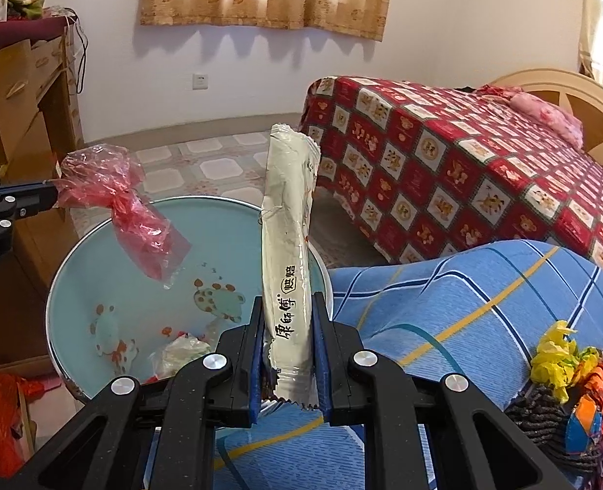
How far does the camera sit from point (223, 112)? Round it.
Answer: approx. 1.63 metres
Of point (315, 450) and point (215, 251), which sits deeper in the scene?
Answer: point (215, 251)
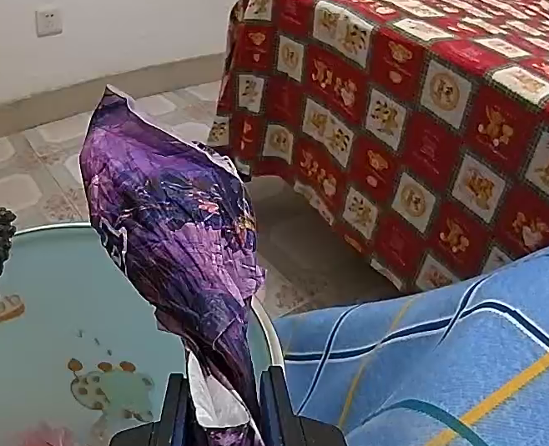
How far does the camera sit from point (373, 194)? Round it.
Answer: approx. 0.91 metres
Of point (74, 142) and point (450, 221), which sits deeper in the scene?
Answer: point (74, 142)
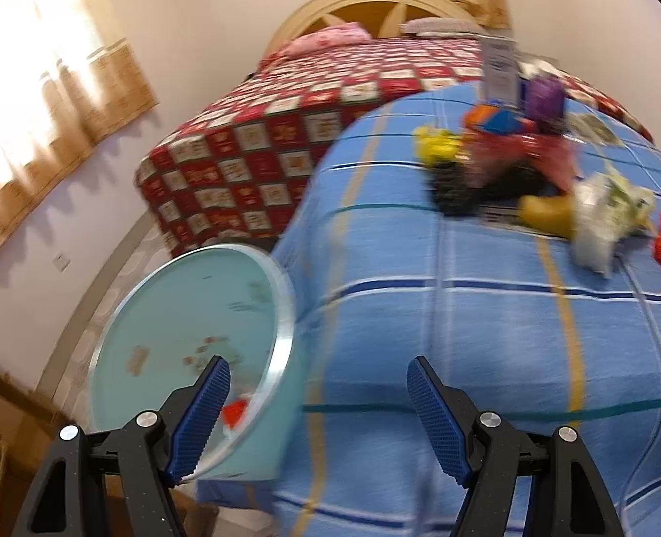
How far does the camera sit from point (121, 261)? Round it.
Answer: approx. 1.51 metres
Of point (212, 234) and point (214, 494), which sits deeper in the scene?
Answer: point (212, 234)
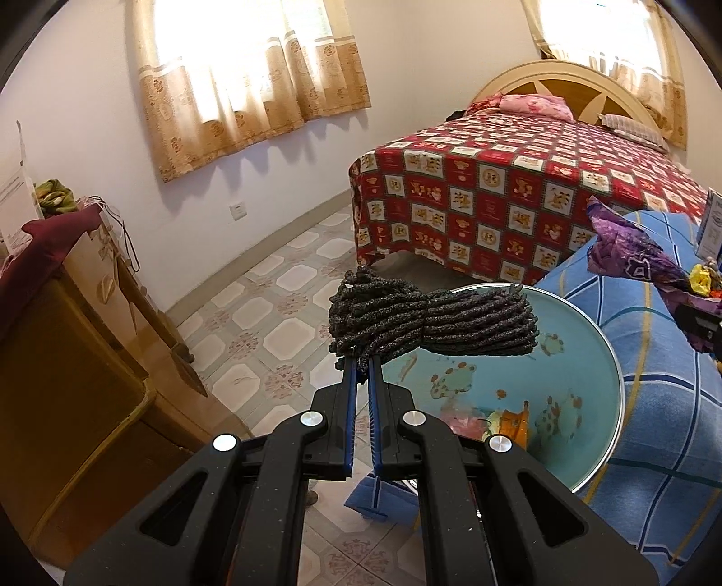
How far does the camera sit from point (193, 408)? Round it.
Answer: approx. 0.39 metres
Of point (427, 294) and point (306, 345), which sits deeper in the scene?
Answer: point (306, 345)
